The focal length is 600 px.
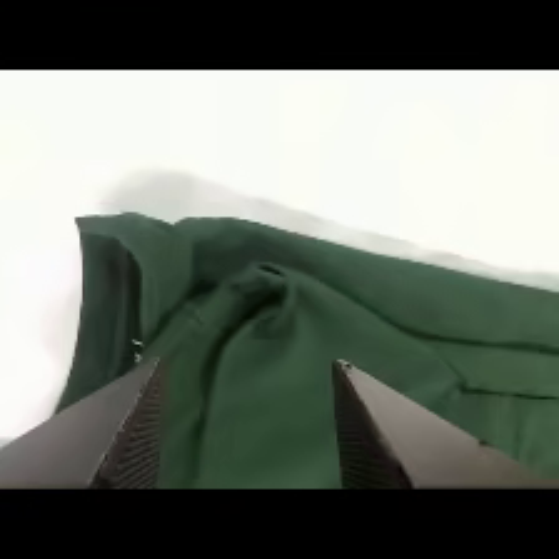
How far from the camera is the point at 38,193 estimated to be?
11.53 inches

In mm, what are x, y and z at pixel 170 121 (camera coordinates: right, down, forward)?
(-47, -89, 315)

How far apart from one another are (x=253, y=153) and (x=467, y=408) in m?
0.23

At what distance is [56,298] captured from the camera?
304 mm

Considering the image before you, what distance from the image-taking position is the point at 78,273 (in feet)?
1.01

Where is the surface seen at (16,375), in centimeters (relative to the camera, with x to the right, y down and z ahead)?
(-12.3, 4.3, 30.1)

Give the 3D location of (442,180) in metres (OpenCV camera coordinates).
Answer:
(0.121, -0.072, 0.398)

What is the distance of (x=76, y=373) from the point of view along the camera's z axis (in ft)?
1.01

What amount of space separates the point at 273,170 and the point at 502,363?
21.4 centimetres

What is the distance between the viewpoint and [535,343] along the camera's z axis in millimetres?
425

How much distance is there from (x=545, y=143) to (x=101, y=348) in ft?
1.12

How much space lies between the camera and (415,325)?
379 mm

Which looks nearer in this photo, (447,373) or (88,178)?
(88,178)

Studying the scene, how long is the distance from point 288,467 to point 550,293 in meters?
0.23

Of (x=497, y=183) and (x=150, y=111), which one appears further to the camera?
(x=497, y=183)

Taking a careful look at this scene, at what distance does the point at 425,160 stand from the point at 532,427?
0.22m

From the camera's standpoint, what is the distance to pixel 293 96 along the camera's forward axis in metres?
0.34

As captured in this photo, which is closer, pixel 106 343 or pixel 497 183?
pixel 106 343

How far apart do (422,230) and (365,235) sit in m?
0.05

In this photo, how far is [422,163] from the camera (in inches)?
15.30

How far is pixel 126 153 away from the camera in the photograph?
308 mm
